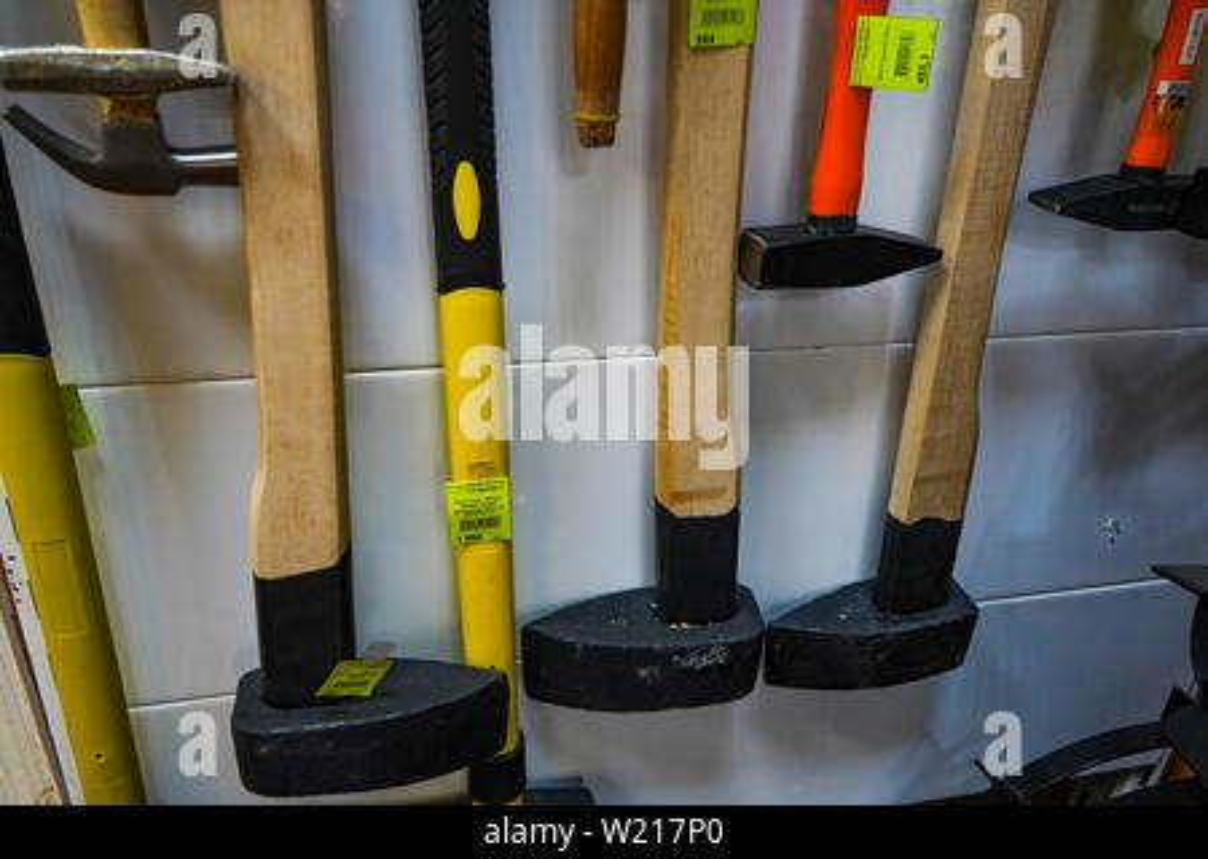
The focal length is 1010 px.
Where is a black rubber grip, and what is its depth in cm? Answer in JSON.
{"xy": [304, 632], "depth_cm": 62.5}
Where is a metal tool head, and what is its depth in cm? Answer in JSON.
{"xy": [371, 731], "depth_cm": 62.7}
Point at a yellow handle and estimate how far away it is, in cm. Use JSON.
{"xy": [479, 463], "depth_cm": 64.4}
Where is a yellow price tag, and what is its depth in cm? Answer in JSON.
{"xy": [895, 52], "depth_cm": 59.7}
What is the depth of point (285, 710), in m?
0.64
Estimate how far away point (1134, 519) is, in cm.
85.0
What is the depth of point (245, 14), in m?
0.52
